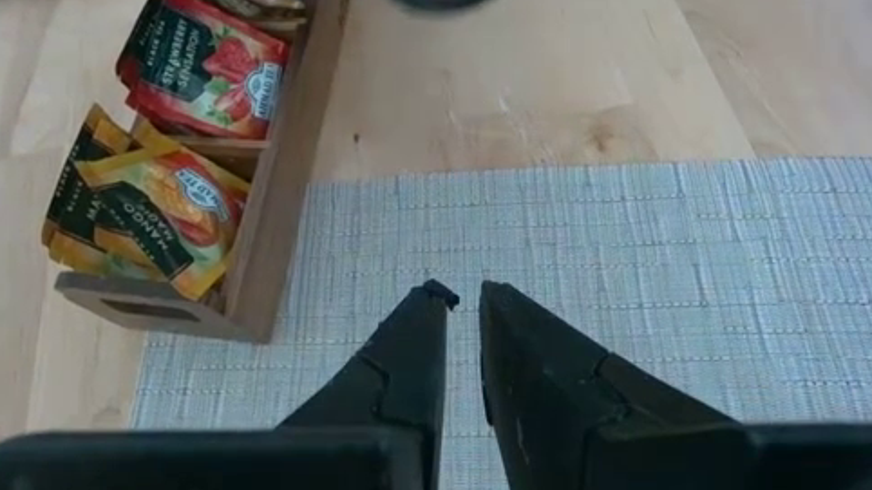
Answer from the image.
- Give me the side offset to the wooden tray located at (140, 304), measured from the fingertips.
- left: 11.8 cm
- to point at the red strawberry tea sachet located at (201, 62) how must the gripper move in left right and up down
- left: 10.6 cm and up: 2.0 cm
- In the direction the fingers point, how far is the red strawberry tea sachet located at (201, 62) ahead of the jaws?
- about 18.7 cm
- How far in front of the end effector tip, along its axis, is the wooden tray?
- about 11.3 cm
